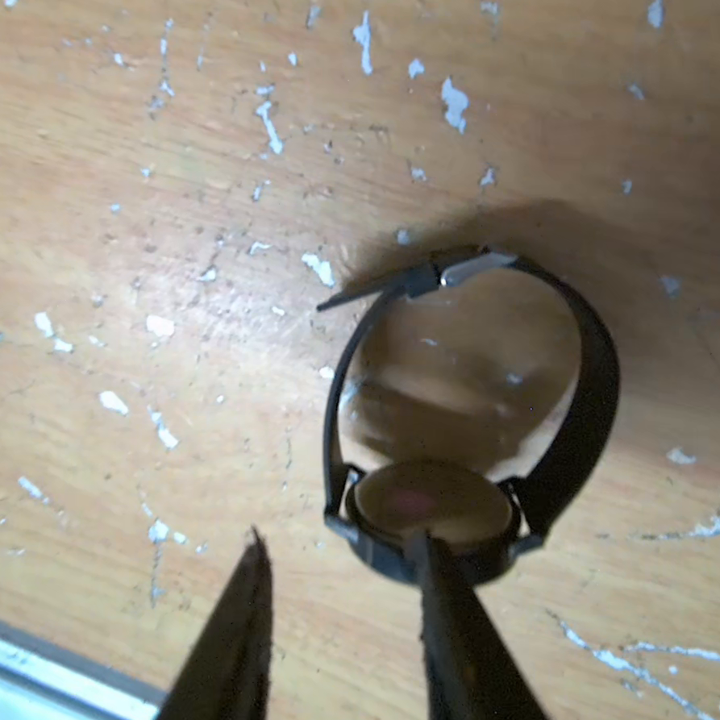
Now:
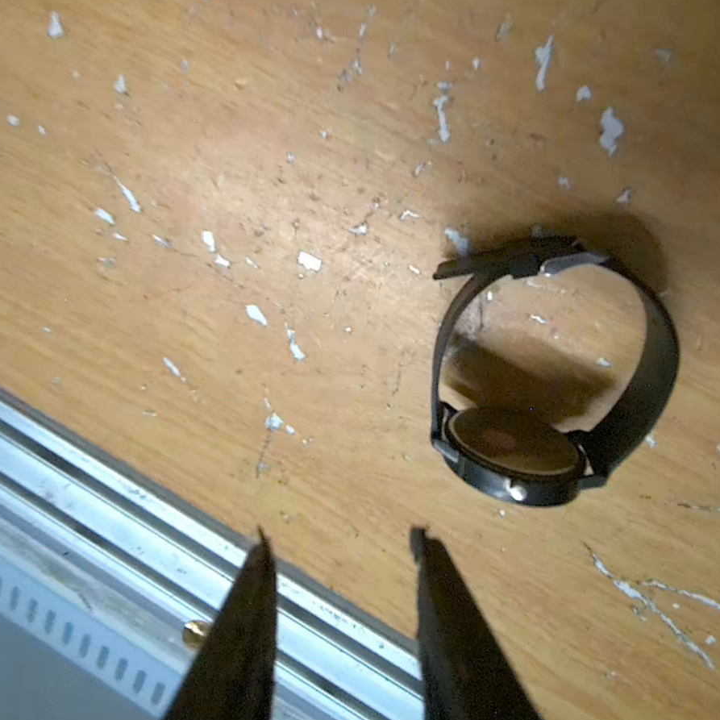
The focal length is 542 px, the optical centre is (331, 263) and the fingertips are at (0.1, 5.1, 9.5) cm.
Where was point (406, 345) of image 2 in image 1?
[289, 404]
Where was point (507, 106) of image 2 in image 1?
[337, 100]
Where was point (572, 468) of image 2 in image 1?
[507, 528]
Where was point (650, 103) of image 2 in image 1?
[489, 64]
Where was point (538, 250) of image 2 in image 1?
[439, 260]
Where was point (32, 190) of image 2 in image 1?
out of view
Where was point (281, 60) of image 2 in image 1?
[84, 98]
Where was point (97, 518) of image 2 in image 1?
out of view
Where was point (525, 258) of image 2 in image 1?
[418, 272]
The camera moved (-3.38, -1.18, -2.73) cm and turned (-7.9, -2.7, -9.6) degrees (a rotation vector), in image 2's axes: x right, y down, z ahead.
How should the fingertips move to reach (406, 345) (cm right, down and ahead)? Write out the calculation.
In image 1: (289, 404)
Lens distortion: small
Corrected for the turn = (289, 404) rotated by (7.9, 2.7, 9.6) degrees = (299, 320)
Parallax in x = 299 − 406 = -107 px
Pixels from centre = 299 − 331 = -32 px
Depth = (focal length × move right − pixels from centre × move ahead) / parallax = (542 × (-3.38) − (-32) × (-2.73)) / (-107) = (-1831.96 − 87.36) / (-107) = -1919.32 / (-107) = 17.9 cm
Right of the camera ≈ 2.5 cm
Down from the camera ≈ 2.5 cm
Offset = (right, down, depth) − fingertips = (2.5, 2.5, 17.9) − (0.1, 5.1, 9.5) = (2.4, -2.6, 8.4) cm
Would the fingertips close on that exact spot? no
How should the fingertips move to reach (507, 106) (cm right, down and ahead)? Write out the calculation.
In image 1: (337, 100)
Lens distortion: small
Corrected for the turn = (337, 100) rotated by (7.9, 2.7, 9.6) degrees = (399, 20)
Parallax in x = 399 − 507 = -108 px
Pixels from centre = 399 − 331 = 68 px
Depth = (focal length × move right − pixels from centre × move ahead) / parallax = (542 × (-3.38) − 68 × (-2.73)) / (-108) = (-1831.96 − (-185.64)) / (-108) = -1646.32 / (-108) = 15.2 cm
Right of the camera ≈ 4.9 cm
Down from the camera ≈ -4.1 cm
Offset = (right, down, depth) − fingertips = (4.9, -4.1, 15.2) − (0.1, 5.1, 9.5) = (4.8, -9.2, 5.7) cm
Would the fingertips close on that exact spot? no
